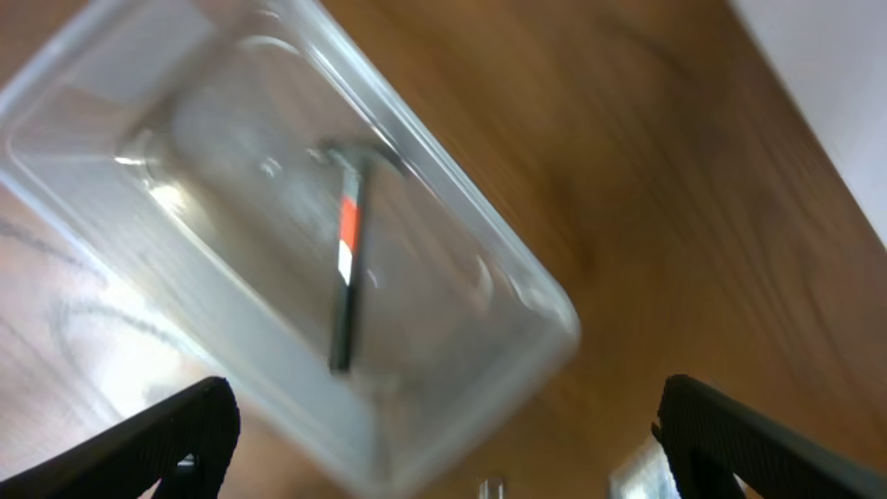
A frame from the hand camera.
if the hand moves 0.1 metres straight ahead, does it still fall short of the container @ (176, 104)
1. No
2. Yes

2

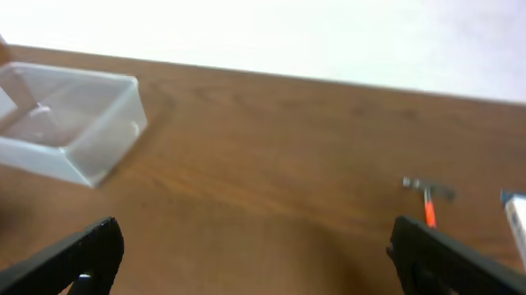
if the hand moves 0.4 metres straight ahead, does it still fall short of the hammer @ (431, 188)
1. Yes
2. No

2

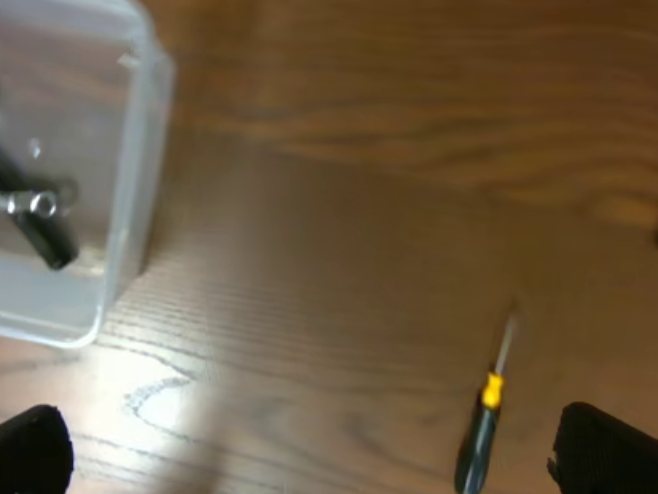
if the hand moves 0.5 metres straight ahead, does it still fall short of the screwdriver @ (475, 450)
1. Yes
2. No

2

